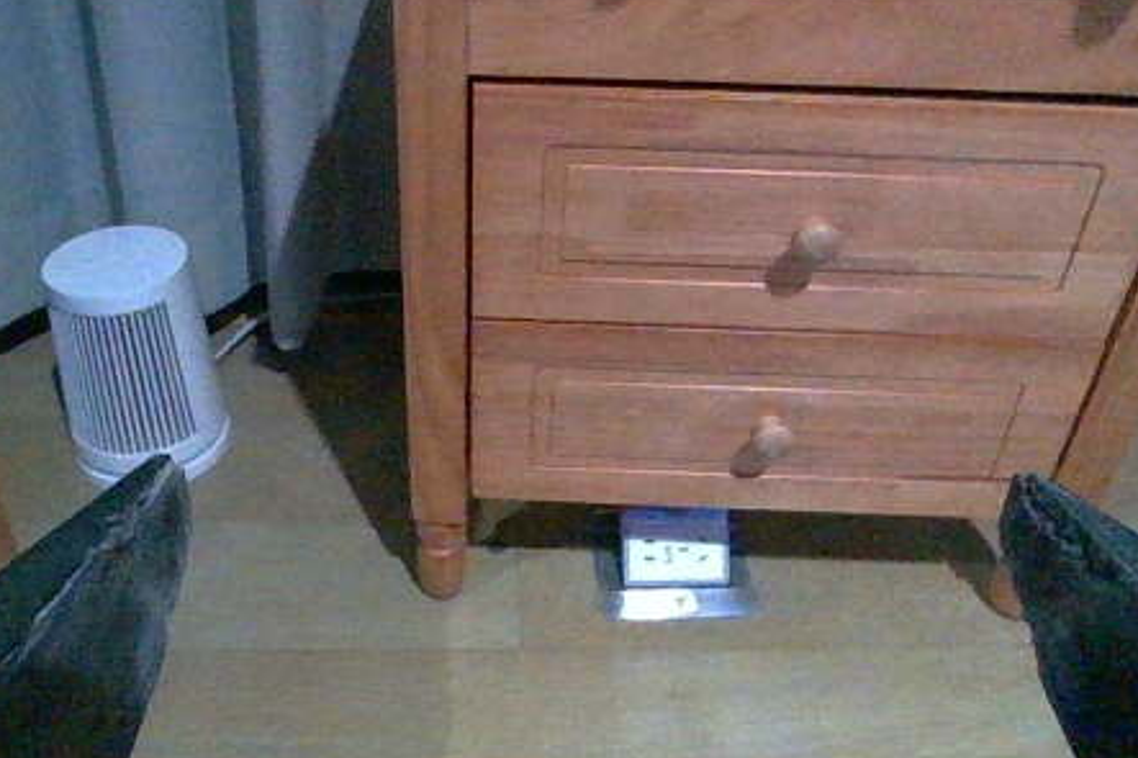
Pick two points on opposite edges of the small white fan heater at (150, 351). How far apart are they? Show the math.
Real size ≈ 11.4 cm
Endpoints: (60, 370), (206, 341)
Size in pixels = √((206 − 60)² + (370 − 341)²) = 149 px
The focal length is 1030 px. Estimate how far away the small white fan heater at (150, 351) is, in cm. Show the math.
Distance from the camera = focal length × real size ÷ size in pixels = 1030 × 11.4 ÷ 149 = 78.8 cm
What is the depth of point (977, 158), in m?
0.538
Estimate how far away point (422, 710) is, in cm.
66.6
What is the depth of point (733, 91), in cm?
52.8
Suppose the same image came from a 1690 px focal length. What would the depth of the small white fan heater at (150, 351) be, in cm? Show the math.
Distance from the camera = focal length × real size ÷ size in pixels = 1690 × 11.4 ÷ 149 = 129.3 cm
